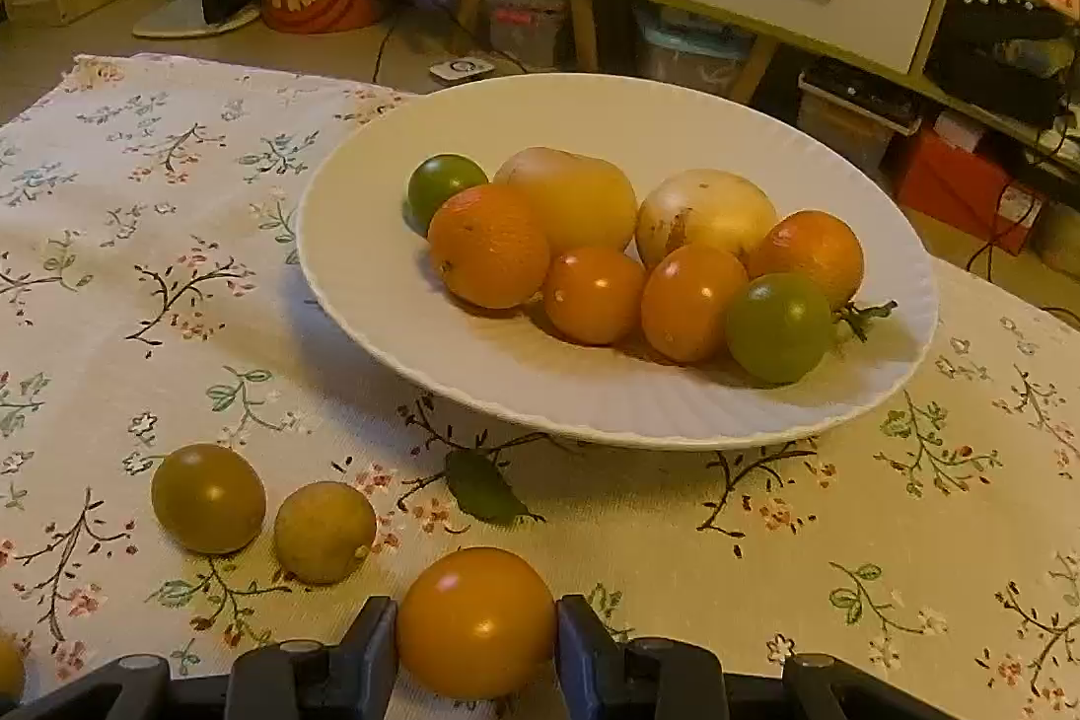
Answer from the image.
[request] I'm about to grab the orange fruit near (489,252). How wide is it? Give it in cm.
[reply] Approx. 3 cm
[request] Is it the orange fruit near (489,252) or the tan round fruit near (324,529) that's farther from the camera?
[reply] The orange fruit
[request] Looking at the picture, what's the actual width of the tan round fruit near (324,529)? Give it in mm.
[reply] Approx. 26 mm
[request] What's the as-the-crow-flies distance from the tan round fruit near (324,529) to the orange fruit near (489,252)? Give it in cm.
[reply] Approx. 9 cm
